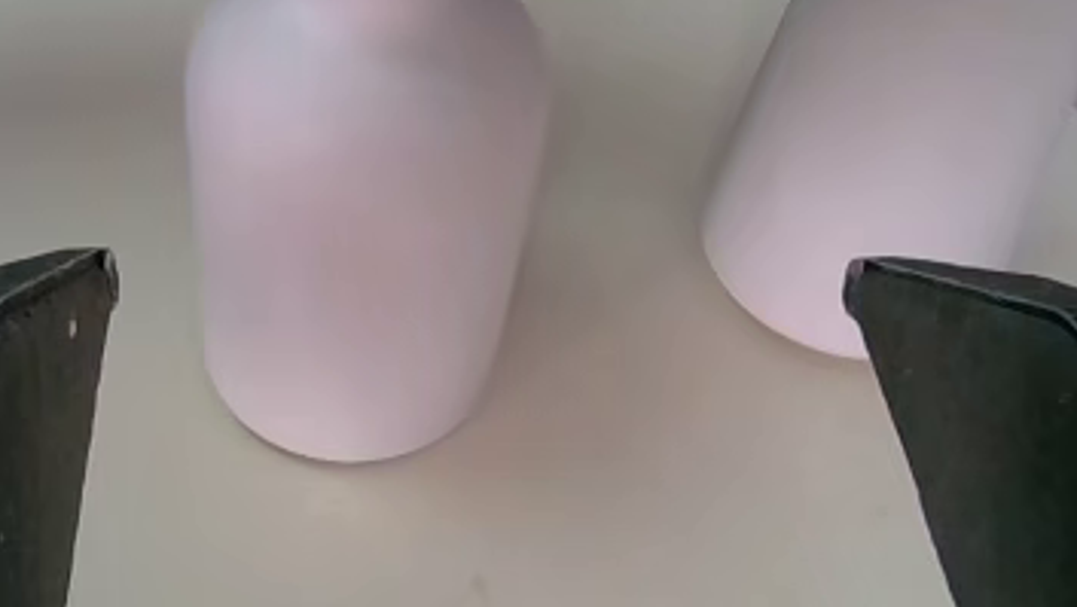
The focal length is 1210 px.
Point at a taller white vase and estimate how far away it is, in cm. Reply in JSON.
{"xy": [916, 53], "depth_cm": 26.5}
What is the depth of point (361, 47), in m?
0.220
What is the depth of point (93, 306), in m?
0.099
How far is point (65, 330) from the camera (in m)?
0.091
